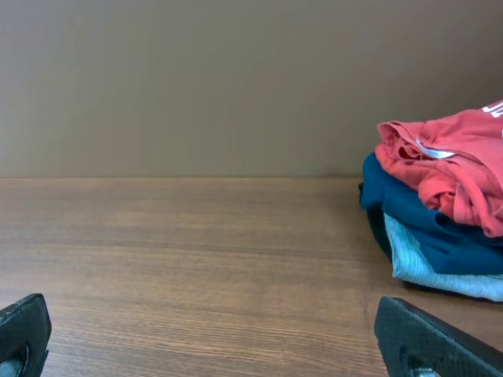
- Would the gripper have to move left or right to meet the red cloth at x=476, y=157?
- Right for the red cloth.
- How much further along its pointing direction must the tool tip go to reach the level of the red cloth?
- That'd be 0.249 m.
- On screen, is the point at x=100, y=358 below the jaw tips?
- Yes.
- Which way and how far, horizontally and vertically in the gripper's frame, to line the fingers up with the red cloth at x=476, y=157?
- It's 0.255 m right and 0.042 m down in the gripper's frame.
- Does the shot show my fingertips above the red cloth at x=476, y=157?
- No.
